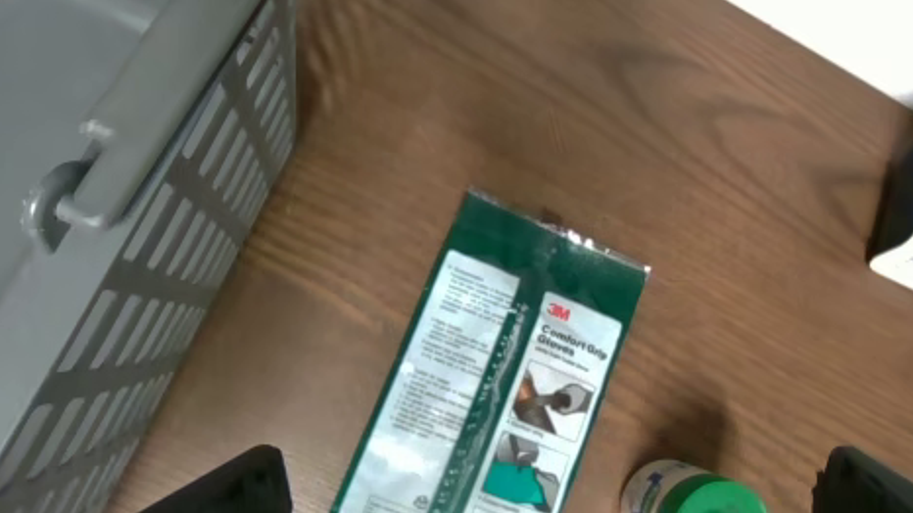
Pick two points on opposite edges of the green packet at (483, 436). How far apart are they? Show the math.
True span ≈ 13.6 cm
Endpoints: (381, 395), (575, 474)
Apparent span = √((575 − 381)² + (474 − 395)²) = 209 px
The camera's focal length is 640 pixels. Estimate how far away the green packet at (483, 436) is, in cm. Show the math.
Depth = focal length × true span ÷ apparent span = 640 × 13.6 ÷ 209 = 41.6 cm
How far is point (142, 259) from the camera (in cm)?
20.7
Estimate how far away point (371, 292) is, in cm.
41.2
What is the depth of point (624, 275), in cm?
45.3
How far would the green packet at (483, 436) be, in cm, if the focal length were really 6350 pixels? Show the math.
Depth = focal length × true span ÷ apparent span = 6350 × 13.6 ÷ 209 = 413.2 cm
